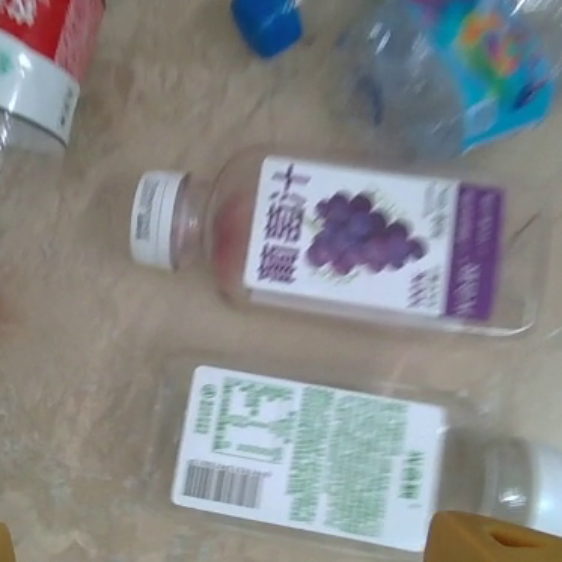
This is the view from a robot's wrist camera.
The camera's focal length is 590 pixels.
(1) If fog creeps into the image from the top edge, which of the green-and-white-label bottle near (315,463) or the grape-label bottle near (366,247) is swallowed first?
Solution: The grape-label bottle.
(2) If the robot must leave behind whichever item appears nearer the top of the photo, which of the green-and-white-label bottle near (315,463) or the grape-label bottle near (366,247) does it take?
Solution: The green-and-white-label bottle.
